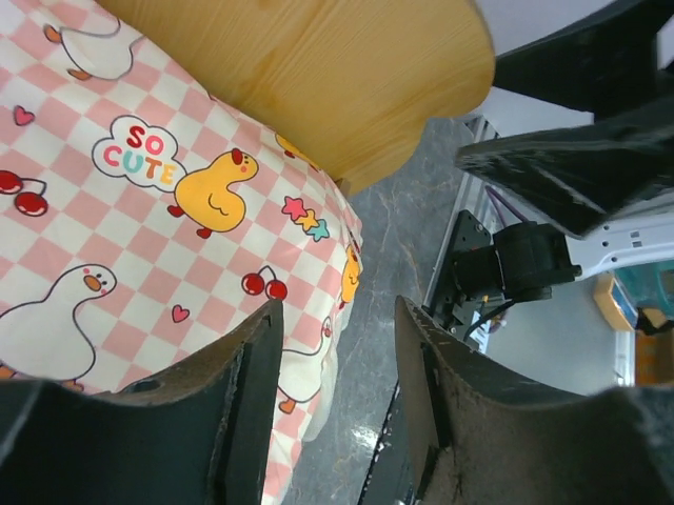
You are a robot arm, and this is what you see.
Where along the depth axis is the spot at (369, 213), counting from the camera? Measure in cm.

49.5 cm

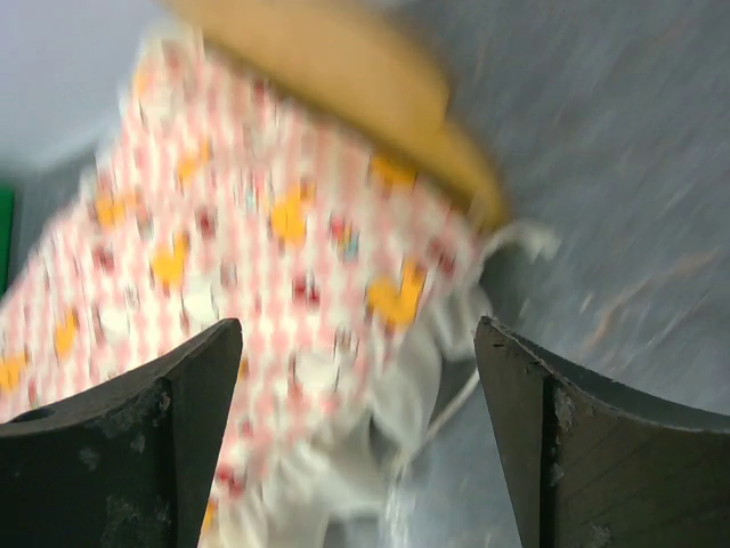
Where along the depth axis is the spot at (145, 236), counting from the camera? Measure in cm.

38.7 cm

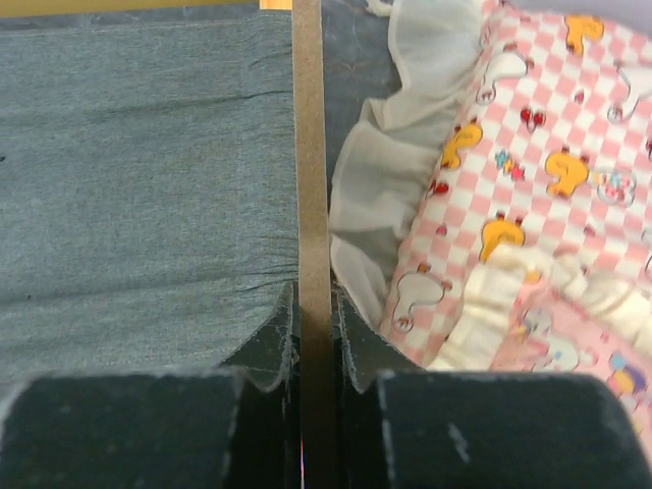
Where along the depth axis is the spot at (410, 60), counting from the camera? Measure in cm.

38.3 cm

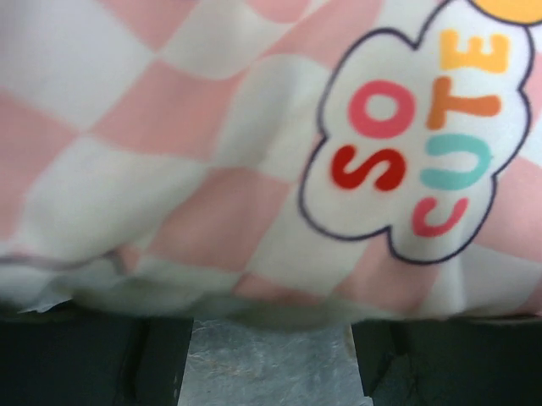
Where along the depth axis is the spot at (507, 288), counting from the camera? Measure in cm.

6.2 cm

